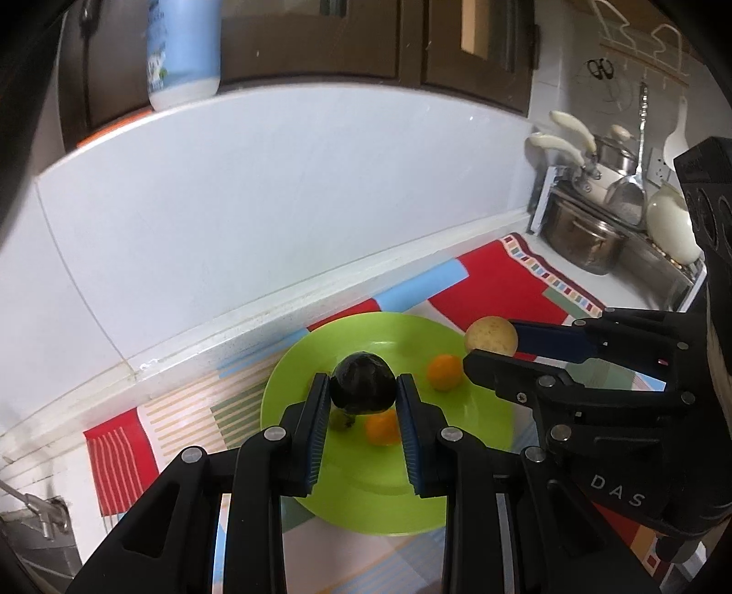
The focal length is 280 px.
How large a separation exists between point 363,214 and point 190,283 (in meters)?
0.181

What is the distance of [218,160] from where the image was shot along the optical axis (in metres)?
0.163

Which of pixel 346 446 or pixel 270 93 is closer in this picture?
pixel 270 93

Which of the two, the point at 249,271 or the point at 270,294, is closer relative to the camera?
the point at 249,271

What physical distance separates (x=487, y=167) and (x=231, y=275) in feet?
1.238

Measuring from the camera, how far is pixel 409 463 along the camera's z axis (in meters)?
0.078

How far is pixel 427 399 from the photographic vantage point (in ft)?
0.805

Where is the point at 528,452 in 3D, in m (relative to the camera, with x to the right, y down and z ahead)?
(0.047, 0.041, 0.063)

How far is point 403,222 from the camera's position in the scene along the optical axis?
320 mm

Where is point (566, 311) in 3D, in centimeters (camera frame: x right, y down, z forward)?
(31.2, 0.2, 34.8)

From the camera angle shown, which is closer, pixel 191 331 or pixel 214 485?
pixel 214 485

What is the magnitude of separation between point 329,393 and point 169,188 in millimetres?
177

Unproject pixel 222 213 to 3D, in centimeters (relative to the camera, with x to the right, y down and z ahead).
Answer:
(-10.9, -7.6, 19.0)

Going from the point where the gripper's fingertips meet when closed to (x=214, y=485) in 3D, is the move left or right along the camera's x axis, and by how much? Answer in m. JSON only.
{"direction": "left", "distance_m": 0.042}

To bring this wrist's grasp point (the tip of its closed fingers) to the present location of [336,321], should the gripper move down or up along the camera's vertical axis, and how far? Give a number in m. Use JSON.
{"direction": "up", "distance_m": 0.022}

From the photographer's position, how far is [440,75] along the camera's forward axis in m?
0.279

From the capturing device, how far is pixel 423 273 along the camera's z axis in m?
0.369

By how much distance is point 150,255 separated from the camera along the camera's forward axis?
16.8 cm

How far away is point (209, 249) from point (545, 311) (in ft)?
1.372

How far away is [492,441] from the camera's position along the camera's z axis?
0.202 meters

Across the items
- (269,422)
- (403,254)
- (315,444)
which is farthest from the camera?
(403,254)

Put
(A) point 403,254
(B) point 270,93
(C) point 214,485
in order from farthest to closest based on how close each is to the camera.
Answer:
(A) point 403,254 → (B) point 270,93 → (C) point 214,485

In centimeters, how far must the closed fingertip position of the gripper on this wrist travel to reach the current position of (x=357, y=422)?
11.6

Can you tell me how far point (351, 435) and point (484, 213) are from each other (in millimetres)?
394

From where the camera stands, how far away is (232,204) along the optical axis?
191mm

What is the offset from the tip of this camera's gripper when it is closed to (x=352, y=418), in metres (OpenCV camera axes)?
(-0.008, 0.053, 0.085)

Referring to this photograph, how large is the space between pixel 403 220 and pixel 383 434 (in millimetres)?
236
